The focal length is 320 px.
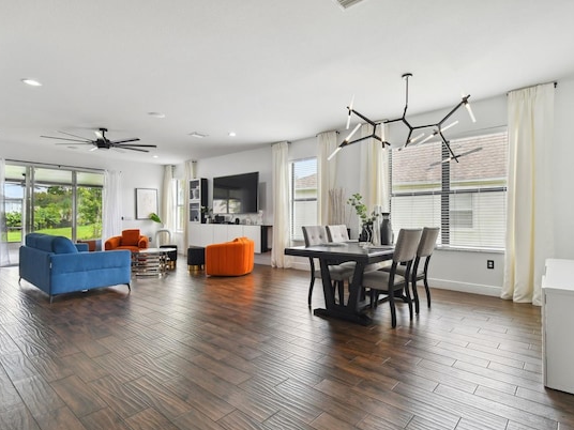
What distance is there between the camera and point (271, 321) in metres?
3.37

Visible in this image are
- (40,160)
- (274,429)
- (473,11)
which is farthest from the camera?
(40,160)

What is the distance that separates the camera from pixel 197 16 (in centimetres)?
268

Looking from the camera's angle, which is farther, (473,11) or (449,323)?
(449,323)

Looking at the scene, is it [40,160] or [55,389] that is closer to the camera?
[55,389]

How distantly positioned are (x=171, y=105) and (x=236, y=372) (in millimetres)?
4033

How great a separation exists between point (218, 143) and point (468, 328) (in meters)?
6.13

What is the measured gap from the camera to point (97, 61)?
136 inches

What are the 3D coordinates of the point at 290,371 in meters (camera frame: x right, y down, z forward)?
(0.03, 1.13, 2.27)

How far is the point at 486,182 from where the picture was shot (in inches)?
179

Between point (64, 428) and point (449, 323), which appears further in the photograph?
point (449, 323)

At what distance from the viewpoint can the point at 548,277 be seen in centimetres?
234

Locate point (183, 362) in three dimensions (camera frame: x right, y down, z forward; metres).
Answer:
(-0.79, 1.12, 2.43)

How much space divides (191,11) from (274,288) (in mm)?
3703

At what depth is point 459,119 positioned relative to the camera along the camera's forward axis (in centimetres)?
474

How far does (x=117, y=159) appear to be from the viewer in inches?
364

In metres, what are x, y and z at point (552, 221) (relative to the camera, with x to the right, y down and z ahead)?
(3.33, 0.09, 3.88)

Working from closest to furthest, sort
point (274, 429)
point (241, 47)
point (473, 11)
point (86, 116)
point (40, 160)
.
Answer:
point (274, 429) → point (473, 11) → point (241, 47) → point (86, 116) → point (40, 160)

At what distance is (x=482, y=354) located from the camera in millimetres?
2511

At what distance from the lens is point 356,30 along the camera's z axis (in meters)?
2.83

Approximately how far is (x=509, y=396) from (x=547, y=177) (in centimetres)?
321

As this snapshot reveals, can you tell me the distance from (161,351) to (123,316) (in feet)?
4.14

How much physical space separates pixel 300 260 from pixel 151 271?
300 cm
